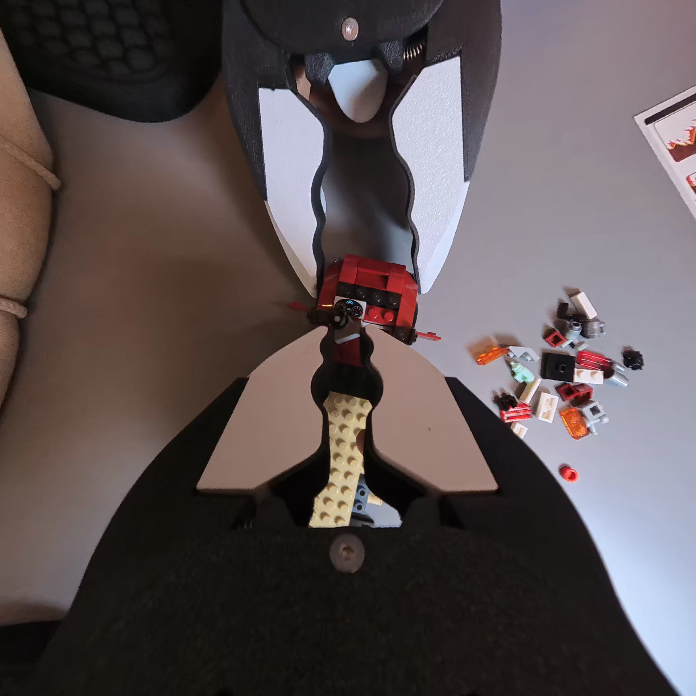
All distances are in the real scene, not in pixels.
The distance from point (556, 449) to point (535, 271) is 11 centimetres.
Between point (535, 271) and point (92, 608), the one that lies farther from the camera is point (535, 271).
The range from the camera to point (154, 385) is 19 centimetres.
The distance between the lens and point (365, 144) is 19 centimetres.
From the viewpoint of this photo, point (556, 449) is 17 centimetres away.
